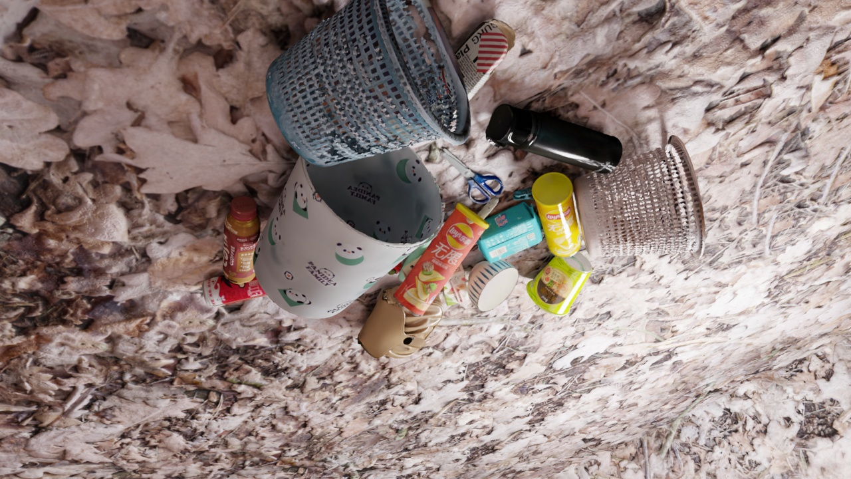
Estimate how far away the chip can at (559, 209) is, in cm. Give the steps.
Opposite edges: (549, 172), (564, 257)
Actual size across the line of sight ≈ 16.5 cm
Size in pixels = √((564 - 549)² + (257 - 172)²) = 86 px
Focal length ≈ 610 px
Distance = focal length × actual size / size in pixels = 610 × 16.5 / 86 = 117.0 cm
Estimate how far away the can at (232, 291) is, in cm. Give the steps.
Opposite edges: (202, 294), (259, 283)
Actual size across the line of sight ≈ 10.5 cm
Size in pixels = √((259 - 202)² + (294 - 283)²) = 58 px
Distance = focal length × actual size / size in pixels = 610 × 10.5 / 58 = 110.4 cm
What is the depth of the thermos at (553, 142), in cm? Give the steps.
Opposite edges: (490, 118), (622, 155)
Actual size across the line of sight ≈ 22.8 cm
Size in pixels = √((622 - 490)² + (155 - 118)²) = 137 px
Distance = focal length × actual size / size in pixels = 610 × 22.8 / 137 = 101.5 cm
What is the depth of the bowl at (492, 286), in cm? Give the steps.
Opposite edges: (467, 283), (516, 282)
Actual size across the line of sight ≈ 10.4 cm
Size in pixels = √((516 - 467)² + (283 - 282)²) = 49 px
Distance = focal length × actual size / size in pixels = 610 × 10.4 / 49 = 129.5 cm
